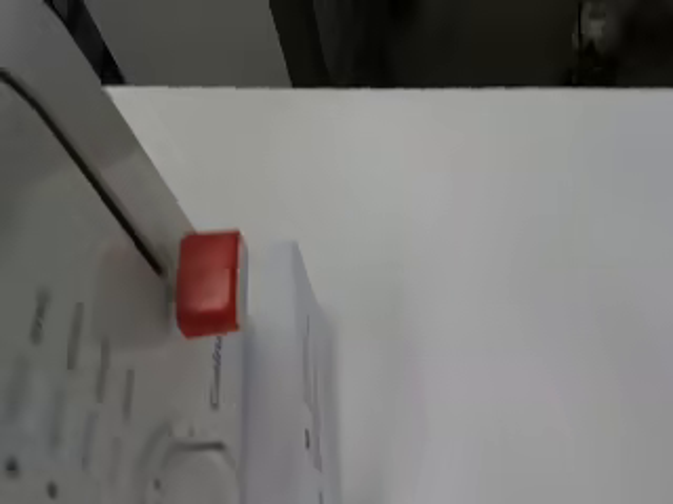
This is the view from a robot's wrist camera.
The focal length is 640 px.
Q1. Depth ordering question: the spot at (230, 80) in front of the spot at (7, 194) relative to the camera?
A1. No

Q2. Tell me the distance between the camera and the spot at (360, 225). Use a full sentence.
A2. The camera sees the spot at (360, 225) at a depth of 38.6 centimeters.

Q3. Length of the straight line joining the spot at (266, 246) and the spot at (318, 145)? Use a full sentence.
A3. From the spot at (266, 246) to the spot at (318, 145) it is 8.6 centimeters.

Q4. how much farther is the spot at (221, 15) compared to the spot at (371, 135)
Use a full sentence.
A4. Behind the spot at (371, 135), at a greater camera distance, sits the spot at (221, 15), by 92.7 centimeters.

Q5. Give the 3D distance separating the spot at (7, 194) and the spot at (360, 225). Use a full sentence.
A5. The real-world distance between the spot at (7, 194) and the spot at (360, 225) is approximately 26.7 centimeters.

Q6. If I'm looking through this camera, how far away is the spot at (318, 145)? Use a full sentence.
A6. From the viewpoint of this photo, the spot at (318, 145) is 43.0 centimeters away.

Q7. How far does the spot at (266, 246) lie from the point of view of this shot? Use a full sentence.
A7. The range from the camera to the spot at (266, 246) is 38.8 centimeters.

